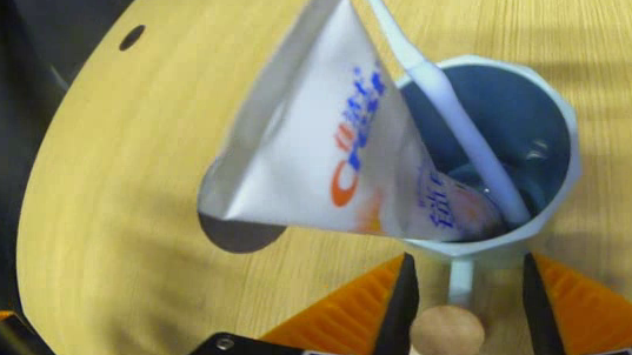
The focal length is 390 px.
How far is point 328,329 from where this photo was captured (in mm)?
111

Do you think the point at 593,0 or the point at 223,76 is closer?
the point at 593,0

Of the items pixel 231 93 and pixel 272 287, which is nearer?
pixel 272 287

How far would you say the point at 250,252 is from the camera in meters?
0.269

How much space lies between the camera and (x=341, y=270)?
230 millimetres

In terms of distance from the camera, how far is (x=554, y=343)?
0.081 metres

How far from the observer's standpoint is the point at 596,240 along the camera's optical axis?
0.516 ft

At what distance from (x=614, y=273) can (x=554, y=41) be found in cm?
17.9

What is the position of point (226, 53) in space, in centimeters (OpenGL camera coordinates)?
(-10.1, 13.6, -36.9)

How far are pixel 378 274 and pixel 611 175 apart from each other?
14.2 centimetres

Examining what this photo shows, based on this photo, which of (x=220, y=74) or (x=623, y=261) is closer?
(x=623, y=261)

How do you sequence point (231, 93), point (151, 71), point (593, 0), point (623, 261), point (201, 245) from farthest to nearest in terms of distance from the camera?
point (151, 71) → point (231, 93) → point (201, 245) → point (593, 0) → point (623, 261)

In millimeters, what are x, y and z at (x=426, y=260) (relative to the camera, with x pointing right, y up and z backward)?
(58, -54, -203)

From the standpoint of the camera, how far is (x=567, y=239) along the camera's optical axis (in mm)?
166

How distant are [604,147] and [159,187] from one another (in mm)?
363

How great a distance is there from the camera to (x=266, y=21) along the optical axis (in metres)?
0.358

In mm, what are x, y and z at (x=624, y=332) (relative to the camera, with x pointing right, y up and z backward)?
(77, -57, -73)

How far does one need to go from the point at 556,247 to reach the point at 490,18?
19.4cm

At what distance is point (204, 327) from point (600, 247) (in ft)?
0.924

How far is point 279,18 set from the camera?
1.149 feet

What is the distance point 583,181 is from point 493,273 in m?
0.077

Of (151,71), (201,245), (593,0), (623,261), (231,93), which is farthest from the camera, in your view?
(151,71)

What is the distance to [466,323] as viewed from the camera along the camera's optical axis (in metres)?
0.125
